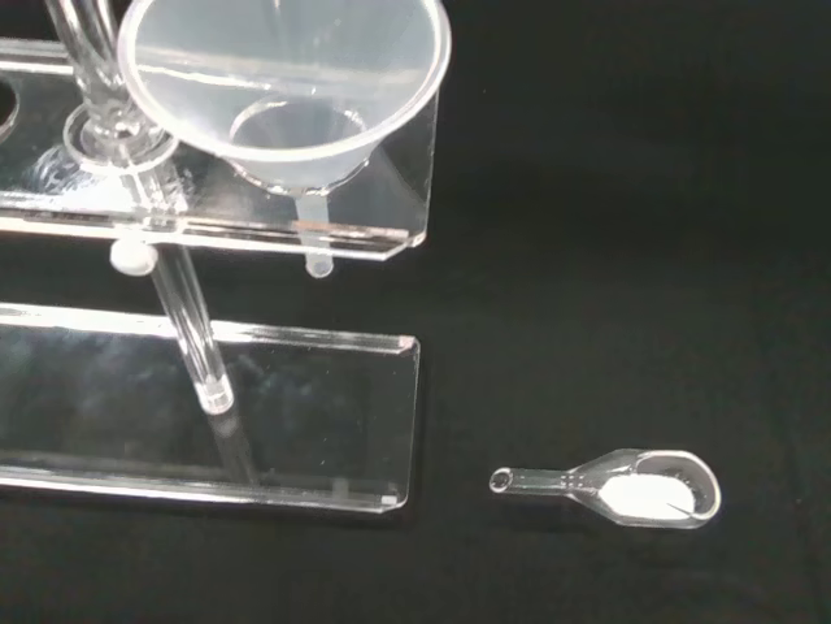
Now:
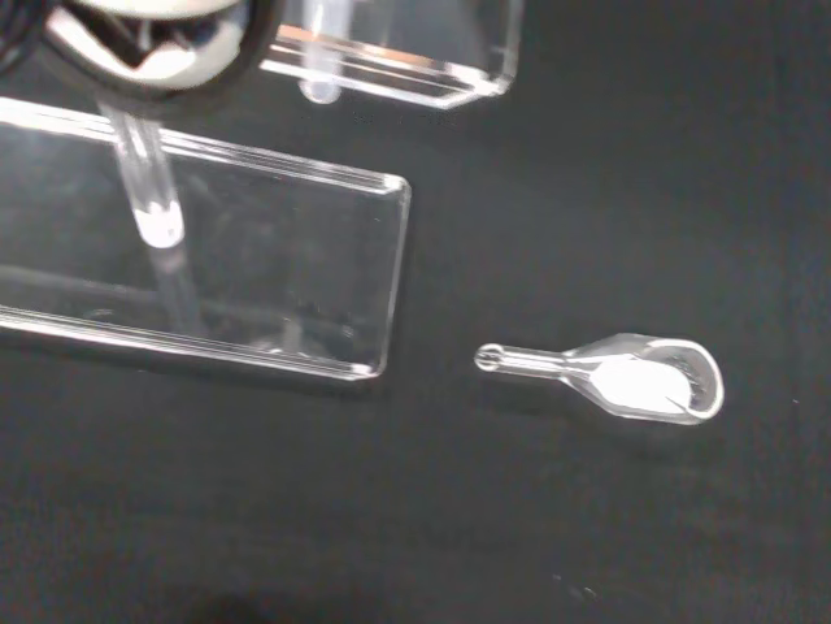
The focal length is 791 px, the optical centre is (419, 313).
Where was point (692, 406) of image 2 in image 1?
[696, 510]
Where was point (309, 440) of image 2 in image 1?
[347, 568]
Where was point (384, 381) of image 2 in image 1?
[412, 510]
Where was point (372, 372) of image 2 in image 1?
[398, 502]
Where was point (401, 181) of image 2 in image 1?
[413, 340]
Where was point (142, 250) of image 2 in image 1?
[203, 419]
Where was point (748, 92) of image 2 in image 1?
[713, 236]
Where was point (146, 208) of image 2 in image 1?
[202, 381]
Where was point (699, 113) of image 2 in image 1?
[670, 258]
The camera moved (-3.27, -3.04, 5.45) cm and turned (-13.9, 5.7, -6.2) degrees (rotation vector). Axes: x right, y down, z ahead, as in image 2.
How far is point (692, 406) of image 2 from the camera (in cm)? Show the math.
Same point in image 1: (696, 510)
Lens distortion: small
Corrected for the turn = (696, 510) rotated by (13.9, -5.7, 6.2) degrees = (591, 334)
Shift in x = 591 − 692 = -101 px
Pixels from centre = 591 − 419 = 172 px
Depth = (focal length × move right − pixels from centre × move ahead) / shift = (791 × (-3.27) − 172 × 5.45) / (-101) = (-2586.57 − 937.4) / (-101) = -3523.97 / (-101) = 34.9 cm
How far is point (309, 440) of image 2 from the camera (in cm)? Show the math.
Same point in image 1: (347, 568)
Lens distortion: small
Corrected for the turn = (347, 568) rotated by (13.9, -5.7, 6.2) degrees = (255, 357)
Shift in y = 357 − 440 = -83 px
Pixels from centre = 357 − 313 = 44 px
Depth = (focal length × move down − pixels from centre × move ahead) / shift = (791 × (-3.04) − 44 × 5.45) / (-83) = (-2404.64 − 239.8) / (-83) = -2644.44 / (-83) = 31.9 cm
